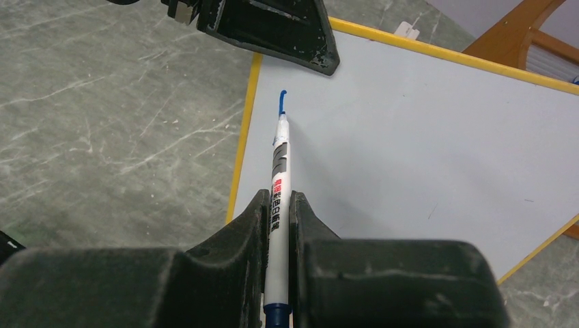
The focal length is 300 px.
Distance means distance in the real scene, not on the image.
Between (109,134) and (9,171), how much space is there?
10.9 centimetres

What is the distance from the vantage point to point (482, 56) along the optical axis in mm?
392

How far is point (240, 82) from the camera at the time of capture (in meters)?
0.435

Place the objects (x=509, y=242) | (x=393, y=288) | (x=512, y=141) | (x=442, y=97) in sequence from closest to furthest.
(x=393, y=288) < (x=442, y=97) < (x=512, y=141) < (x=509, y=242)

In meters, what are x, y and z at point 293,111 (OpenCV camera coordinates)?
(-0.001, -0.039, 0.226)

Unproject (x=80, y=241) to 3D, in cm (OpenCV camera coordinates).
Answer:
(-24.3, 8.9, 33.2)

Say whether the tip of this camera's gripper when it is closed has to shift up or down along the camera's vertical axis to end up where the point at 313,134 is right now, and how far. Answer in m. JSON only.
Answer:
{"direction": "up", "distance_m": 0.041}

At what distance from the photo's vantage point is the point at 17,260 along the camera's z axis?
0.035 m

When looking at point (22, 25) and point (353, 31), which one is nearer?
point (353, 31)

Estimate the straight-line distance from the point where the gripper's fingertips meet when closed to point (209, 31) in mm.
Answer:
102

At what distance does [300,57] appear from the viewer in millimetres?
189

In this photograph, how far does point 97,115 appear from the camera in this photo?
37.5cm

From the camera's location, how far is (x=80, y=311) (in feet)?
0.102

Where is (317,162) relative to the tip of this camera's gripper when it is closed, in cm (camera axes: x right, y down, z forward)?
(2.5, -1.9, 10.5)

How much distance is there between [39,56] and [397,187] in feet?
1.539

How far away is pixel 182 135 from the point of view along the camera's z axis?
393mm

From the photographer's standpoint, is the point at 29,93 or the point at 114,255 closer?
the point at 114,255

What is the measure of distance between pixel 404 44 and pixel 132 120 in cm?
34.2

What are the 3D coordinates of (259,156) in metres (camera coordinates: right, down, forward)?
(-0.030, -0.005, 0.249)

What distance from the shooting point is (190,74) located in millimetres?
420

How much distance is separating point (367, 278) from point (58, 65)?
19.39 inches

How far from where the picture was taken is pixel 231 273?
60 mm

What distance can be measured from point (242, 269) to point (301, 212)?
4.6cm

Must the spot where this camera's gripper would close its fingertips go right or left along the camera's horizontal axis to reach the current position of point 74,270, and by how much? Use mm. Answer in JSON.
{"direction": "left", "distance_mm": 20}

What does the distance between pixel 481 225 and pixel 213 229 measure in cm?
30.3

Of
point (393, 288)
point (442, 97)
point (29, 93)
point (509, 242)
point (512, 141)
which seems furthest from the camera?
point (29, 93)

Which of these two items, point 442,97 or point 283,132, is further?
point 442,97
